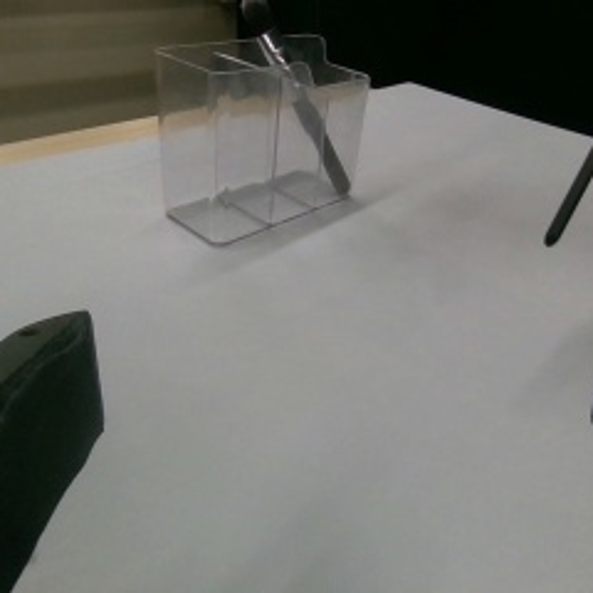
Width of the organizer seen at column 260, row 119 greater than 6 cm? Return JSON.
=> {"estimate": true}
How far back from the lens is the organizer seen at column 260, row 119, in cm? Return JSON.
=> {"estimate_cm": 29.2}
